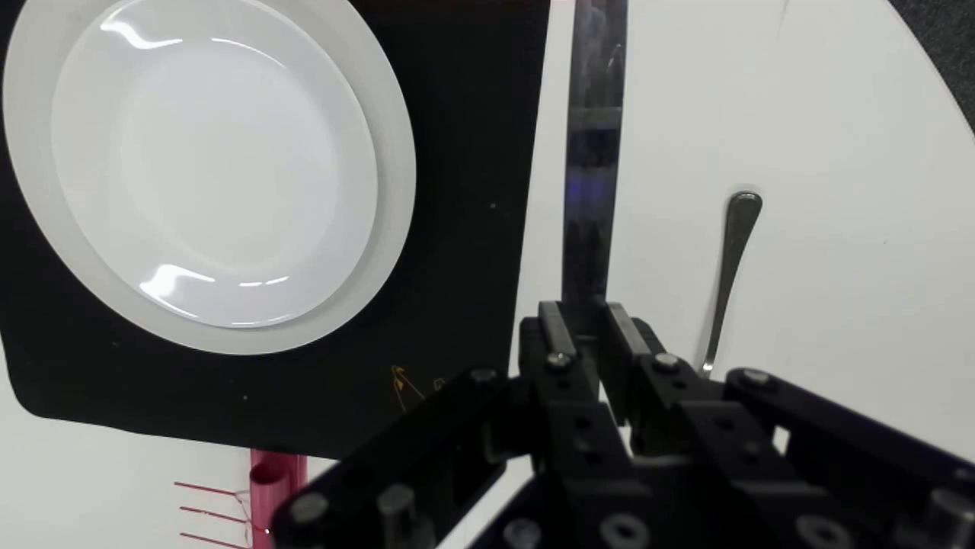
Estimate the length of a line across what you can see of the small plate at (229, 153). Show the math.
Real span ≈ 18.8 cm
Opposite edges: (55, 163), (375, 163)
Span in pixels = 375 - 55 = 320 px
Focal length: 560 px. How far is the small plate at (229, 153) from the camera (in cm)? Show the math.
Distance from the camera = focal length · real span / span in pixels = 560 · 18.8 / 320 = 32.9 cm
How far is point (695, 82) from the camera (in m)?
0.305
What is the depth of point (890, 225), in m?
0.328
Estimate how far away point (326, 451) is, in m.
0.403
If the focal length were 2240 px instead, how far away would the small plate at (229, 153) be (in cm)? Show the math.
Distance from the camera = focal length · real span / span in pixels = 2240 · 18.8 / 320 = 131.6 cm
